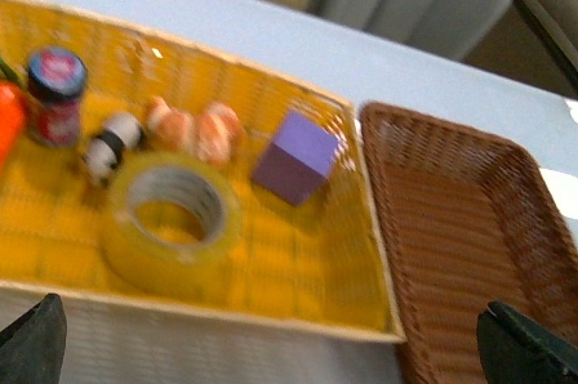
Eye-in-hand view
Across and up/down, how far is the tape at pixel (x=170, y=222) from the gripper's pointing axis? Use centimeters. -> left: 5.1 / down: 17.1
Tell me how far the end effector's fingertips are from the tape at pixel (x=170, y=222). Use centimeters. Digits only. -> 36.2
